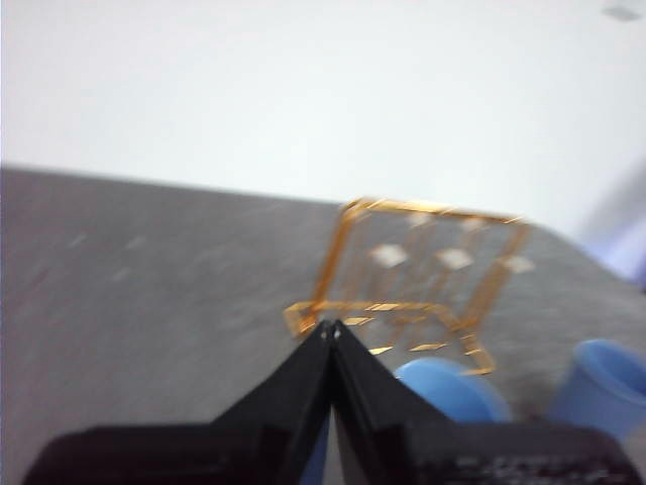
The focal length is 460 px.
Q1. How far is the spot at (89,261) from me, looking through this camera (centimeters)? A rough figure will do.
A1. 49 centimeters

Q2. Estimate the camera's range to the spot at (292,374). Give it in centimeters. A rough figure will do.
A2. 10 centimeters

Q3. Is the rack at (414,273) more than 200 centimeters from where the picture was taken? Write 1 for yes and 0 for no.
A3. 0

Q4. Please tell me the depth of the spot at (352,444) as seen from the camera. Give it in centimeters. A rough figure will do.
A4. 9 centimeters

